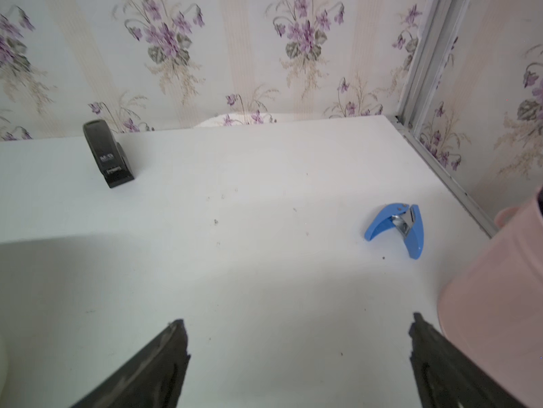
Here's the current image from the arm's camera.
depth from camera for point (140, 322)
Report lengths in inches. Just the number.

7.7

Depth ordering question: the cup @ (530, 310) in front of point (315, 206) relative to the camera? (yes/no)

Yes.

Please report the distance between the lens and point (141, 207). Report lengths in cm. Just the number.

28.7

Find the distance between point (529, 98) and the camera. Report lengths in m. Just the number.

0.246

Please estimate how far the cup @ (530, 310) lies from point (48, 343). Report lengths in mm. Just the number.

323

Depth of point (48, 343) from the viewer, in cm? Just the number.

19.3

